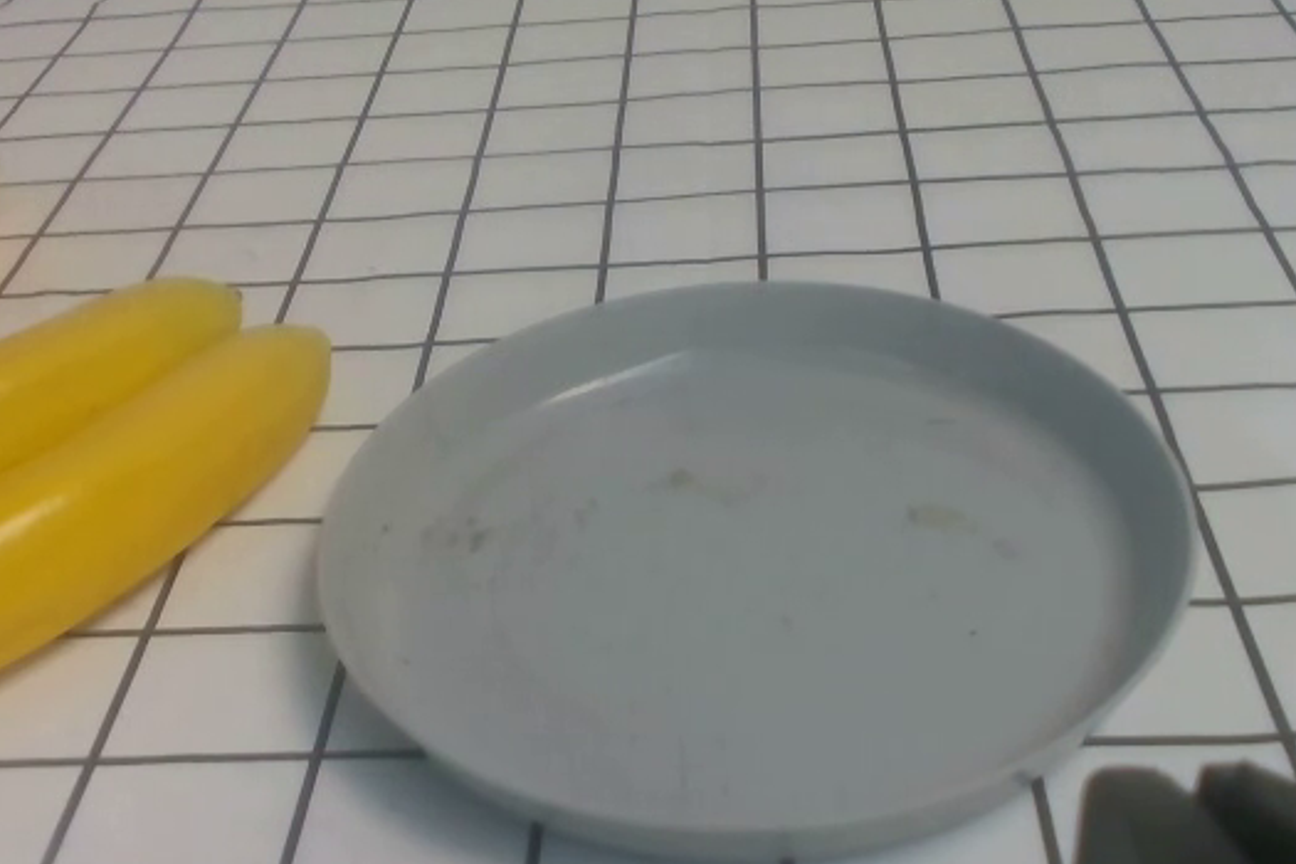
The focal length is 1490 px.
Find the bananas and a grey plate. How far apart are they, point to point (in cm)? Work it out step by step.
Bananas: pixel (62, 477), depth: about 34.5 cm
Grey plate: pixel (751, 551), depth: about 35.3 cm
Difference in the image plane: about 16.0 cm
Depth difference = 35.3 - 34.5 = 0.8 cm
Straight-line distance = sqrt(difference in the image plane^2 + depth difference^2) = sqrt(16.0^2 + 0.8^2) = 16.0 cm
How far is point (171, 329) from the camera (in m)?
0.406
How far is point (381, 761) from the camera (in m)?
0.317
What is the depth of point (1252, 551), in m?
0.341
